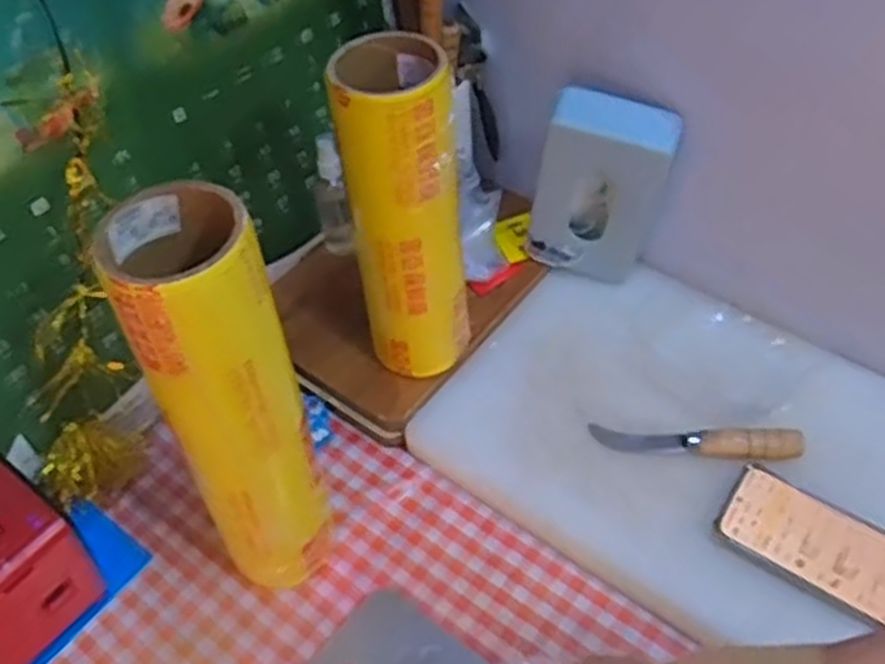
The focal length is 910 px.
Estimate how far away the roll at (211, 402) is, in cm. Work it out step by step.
Endpoints: (142, 190), (316, 571)
True size ≈ 30.4 cm
Size in pixels = √((316 - 142)² + (571 - 190)²) = 419 px
Distance = focal length × true size / size in pixels = 910 × 30.4 / 419 = 66.0 cm
